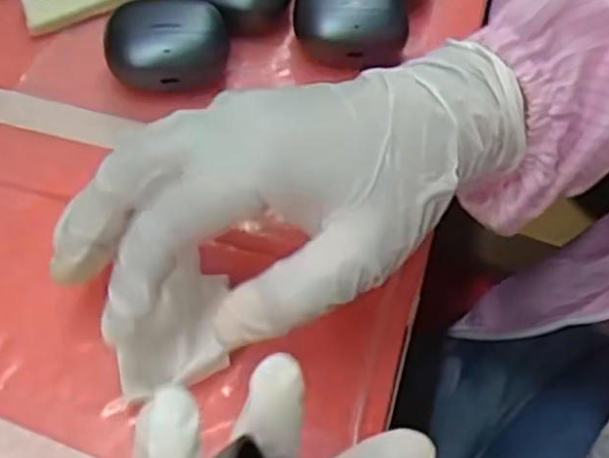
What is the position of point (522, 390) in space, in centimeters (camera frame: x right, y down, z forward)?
(11.4, 8.4, 36.7)

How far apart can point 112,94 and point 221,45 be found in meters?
0.06

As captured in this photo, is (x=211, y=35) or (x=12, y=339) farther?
(x=211, y=35)

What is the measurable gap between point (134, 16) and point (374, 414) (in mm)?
208

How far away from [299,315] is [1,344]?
0.12 meters

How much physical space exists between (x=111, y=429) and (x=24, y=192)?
11.4 cm

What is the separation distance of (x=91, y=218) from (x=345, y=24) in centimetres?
16.6

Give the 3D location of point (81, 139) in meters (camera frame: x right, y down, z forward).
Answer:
(-0.100, -0.040, 0.319)

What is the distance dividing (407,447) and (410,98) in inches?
4.62

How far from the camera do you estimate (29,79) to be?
1.111ft

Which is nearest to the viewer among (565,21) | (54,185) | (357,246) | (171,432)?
(171,432)

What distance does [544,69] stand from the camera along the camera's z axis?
0.25 m

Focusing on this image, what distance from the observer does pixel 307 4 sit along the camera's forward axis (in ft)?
1.14

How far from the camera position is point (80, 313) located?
0.27 m

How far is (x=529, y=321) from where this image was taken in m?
0.36

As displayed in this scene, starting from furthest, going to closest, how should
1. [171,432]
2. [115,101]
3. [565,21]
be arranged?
[115,101] → [565,21] → [171,432]

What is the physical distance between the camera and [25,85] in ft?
1.10

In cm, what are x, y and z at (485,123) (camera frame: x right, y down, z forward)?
(6.2, -3.6, 23.9)

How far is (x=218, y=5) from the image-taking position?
0.35 metres

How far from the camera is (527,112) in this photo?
249 mm

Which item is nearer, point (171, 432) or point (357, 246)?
point (171, 432)

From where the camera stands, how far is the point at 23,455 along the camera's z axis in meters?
0.24

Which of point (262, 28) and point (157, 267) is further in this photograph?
point (262, 28)
